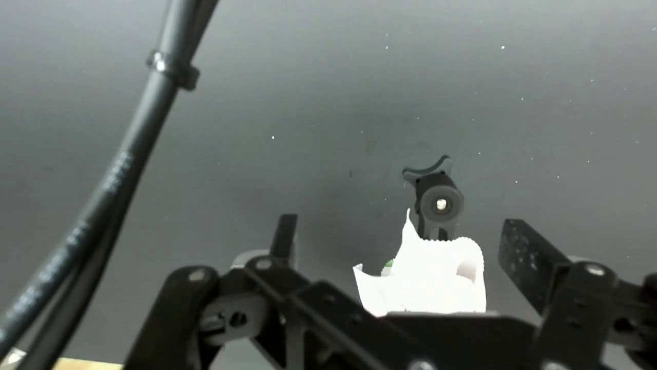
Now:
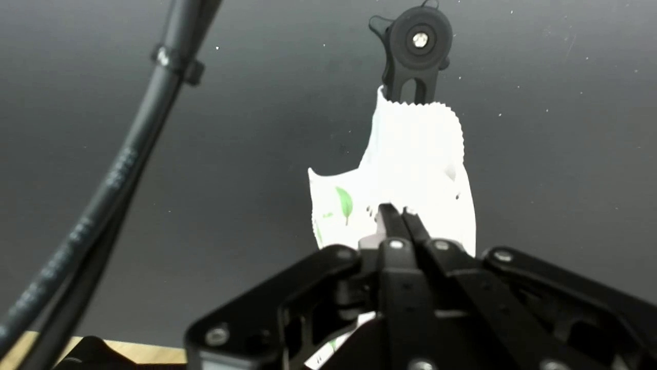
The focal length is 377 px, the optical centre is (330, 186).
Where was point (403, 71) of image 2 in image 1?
[430, 222]
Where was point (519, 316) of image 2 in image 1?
on the gripper
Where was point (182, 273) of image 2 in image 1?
hidden
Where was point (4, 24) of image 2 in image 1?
[102, 126]
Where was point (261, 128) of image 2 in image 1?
[309, 197]
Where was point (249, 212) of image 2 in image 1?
[301, 265]
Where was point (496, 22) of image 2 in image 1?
[507, 105]
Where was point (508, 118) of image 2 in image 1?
[523, 182]
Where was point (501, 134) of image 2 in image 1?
[517, 196]
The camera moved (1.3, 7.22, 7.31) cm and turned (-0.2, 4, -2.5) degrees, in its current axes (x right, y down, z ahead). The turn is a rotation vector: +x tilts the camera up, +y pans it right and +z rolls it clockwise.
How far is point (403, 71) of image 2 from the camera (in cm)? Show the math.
Match in image 1: (430, 222)
Lens distortion: small
Corrected for the turn = (430, 222) rotated by (0.2, -4, 2.5) degrees = (401, 224)
Shift in y = 224 - 71 = 153 px
Pixels from centre = 224 - 186 = 38 px
Depth = (focal length × move down - pixels from centre × move ahead) / shift = (377 × 7.22 - 38 × 7.31) / 153 = (2721.94 - 277.78) / 153 = 2444.16 / 153 = 16.0 cm
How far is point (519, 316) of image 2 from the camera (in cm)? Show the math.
Match in image 1: it moves with the camera, so can't triangulate
Depth ≈ 8.6 cm
